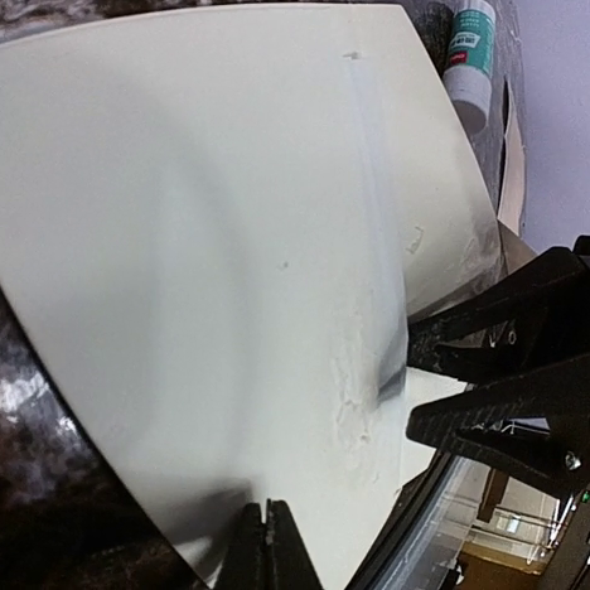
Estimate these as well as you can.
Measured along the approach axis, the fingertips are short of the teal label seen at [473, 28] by 14.2 centimeters.
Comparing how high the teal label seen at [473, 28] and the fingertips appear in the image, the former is higher.
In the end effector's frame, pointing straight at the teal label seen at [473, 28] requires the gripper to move up.
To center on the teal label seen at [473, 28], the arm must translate right.
